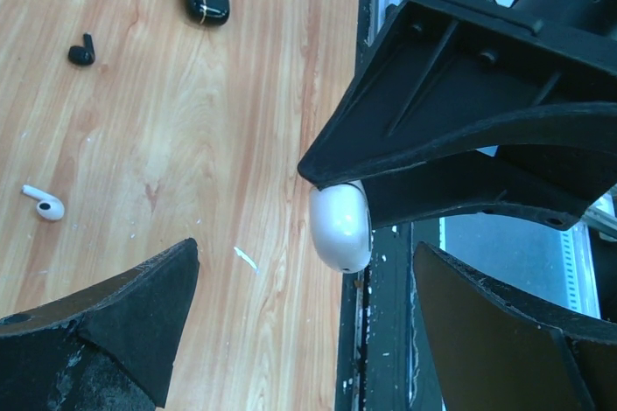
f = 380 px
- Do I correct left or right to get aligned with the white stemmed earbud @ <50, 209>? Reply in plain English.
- The white stemmed earbud @ <50, 209> lies to the gripper's left.
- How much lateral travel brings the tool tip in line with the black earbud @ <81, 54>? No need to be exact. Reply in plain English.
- The left-right offset of the black earbud @ <81, 54> with respect to the end effector is 177 mm to the left.
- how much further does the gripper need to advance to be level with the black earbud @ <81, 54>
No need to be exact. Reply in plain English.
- Looking down the gripper's axis, the fingertips are behind the black earbud @ <81, 54> by 195 mm.
